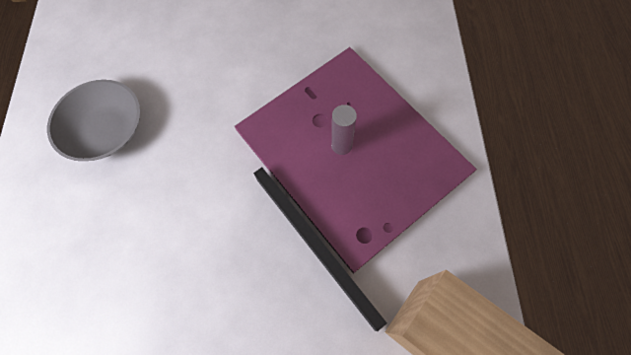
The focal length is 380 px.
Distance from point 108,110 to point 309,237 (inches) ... 10.3
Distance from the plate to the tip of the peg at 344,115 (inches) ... 2.4
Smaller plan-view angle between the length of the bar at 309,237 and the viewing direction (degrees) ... 33
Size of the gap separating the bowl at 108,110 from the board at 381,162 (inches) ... 3.7
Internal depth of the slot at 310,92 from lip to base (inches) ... 0.2
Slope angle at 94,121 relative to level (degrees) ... 0
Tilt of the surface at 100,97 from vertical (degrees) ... 44
